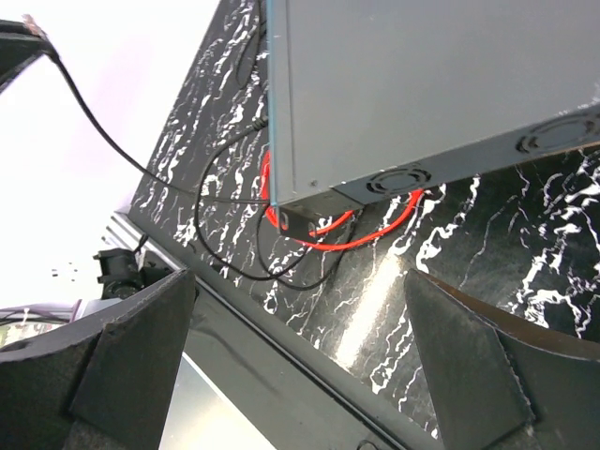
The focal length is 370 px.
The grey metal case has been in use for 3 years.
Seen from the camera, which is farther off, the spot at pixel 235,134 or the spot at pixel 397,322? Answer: The spot at pixel 235,134.
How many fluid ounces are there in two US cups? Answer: Two US cups hold 16 US fluid ounces.
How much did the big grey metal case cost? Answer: Can't tell from the photo
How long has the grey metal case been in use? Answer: 3 years
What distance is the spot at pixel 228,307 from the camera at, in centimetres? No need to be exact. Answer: Roughly 66cm.
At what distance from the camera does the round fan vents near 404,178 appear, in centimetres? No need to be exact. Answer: Roughly 21cm.
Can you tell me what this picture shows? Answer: A large grey metal box with round vents sits on a black-and-white marbled surface, with red and black cables around it and two dark gripper fingers at the bottom edge.
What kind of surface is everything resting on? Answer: A dark, marble-patterned surface with white veins
